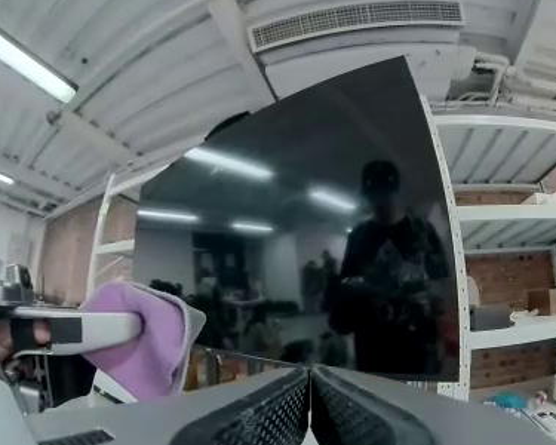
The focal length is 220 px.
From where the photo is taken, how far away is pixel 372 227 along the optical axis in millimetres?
400

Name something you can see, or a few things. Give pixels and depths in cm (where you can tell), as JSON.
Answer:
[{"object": "cloth", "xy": [143, 334], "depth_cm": 16.7}, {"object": "TV", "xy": [307, 245]}]

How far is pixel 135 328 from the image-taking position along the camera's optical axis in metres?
0.162

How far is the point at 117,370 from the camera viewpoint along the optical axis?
6.29 inches

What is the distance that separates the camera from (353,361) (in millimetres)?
349

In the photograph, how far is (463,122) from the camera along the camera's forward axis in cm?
78.3

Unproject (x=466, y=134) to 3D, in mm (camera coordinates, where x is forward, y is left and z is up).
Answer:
(864, -912, 476)

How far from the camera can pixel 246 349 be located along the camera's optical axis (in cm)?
49.6

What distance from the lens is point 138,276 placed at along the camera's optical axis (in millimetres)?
903

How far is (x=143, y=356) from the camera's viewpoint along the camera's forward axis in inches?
6.45

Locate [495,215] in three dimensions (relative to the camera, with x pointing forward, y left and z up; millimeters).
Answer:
(624, -823, 53)
